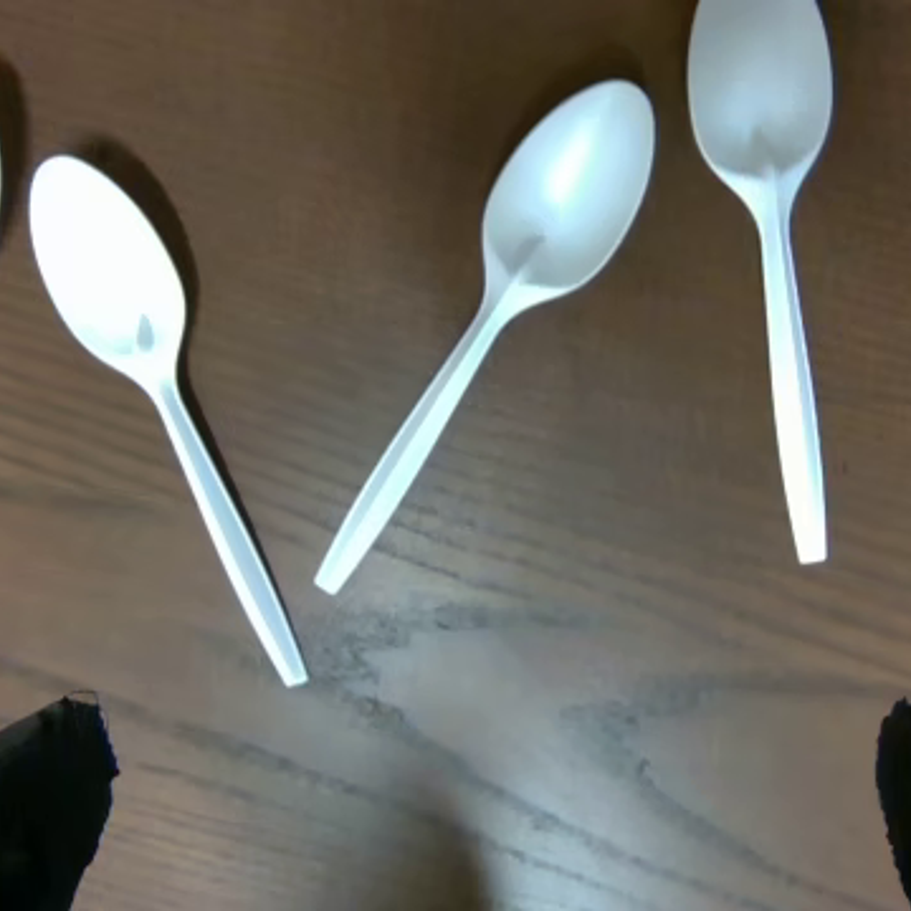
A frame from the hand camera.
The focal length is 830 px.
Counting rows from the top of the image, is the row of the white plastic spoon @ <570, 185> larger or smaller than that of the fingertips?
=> smaller
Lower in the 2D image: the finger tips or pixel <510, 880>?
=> pixel <510, 880>
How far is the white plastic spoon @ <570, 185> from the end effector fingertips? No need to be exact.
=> 17 cm
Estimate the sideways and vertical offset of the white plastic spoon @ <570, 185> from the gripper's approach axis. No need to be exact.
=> right by 2 cm and up by 4 cm
